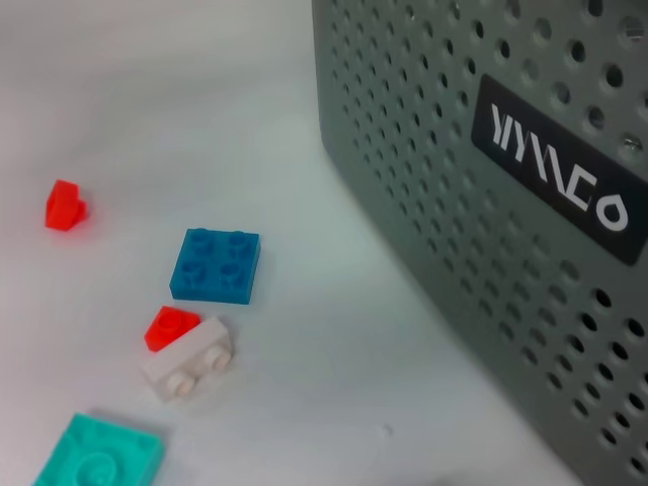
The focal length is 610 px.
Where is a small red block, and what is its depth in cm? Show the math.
Location: (172, 323)
Endpoints: (145, 339), (186, 312)
Size in pixels = sqrt((186 - 145)**2 + (339 - 312)**2) = 49 px
Real size ~ 1.8 cm
Depth = focal length * real size / size in pixels = 610 * 1.8 / 49 = 22.4 cm
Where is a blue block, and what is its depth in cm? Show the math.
Location: (215, 270)
Endpoints: (177, 263), (255, 269)
Size in pixels = sqrt((255 - 177)**2 + (269 - 263)**2) = 78 px
Real size ~ 3.1 cm
Depth = focal length * real size / size in pixels = 610 * 3.1 / 78 = 24.2 cm
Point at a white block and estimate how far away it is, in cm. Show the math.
Location: (198, 353)
Endpoints: (152, 387), (228, 334)
Size in pixels = sqrt((228 - 152)**2 + (387 - 334)**2) = 93 px
Real size ~ 3.1 cm
Depth = focal length * real size / size in pixels = 610 * 3.1 / 93 = 20.3 cm
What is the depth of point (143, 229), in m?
0.275
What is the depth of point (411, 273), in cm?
25.5
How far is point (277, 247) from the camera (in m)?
0.267
